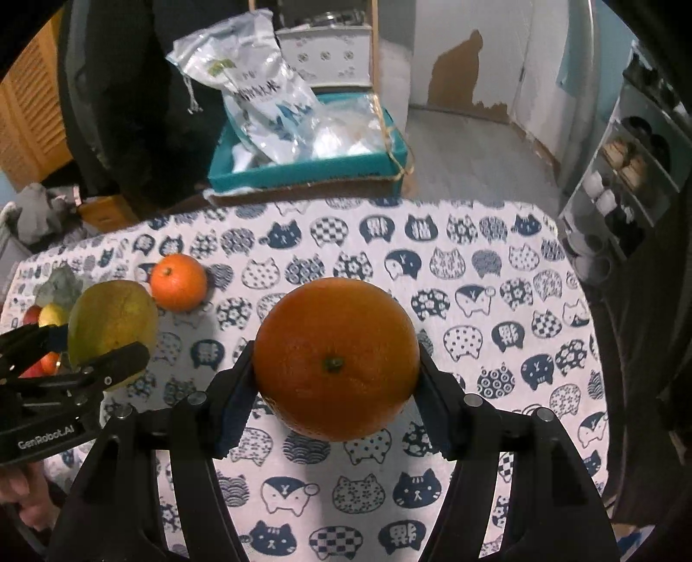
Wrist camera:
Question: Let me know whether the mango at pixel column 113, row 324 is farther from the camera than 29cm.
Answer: No.

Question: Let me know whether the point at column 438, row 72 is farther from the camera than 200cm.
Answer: No.

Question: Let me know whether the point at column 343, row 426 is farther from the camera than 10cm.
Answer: No.

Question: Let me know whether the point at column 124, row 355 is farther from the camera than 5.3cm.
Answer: Yes.

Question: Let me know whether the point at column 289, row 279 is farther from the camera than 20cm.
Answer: Yes.

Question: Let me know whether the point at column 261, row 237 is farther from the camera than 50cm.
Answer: No.

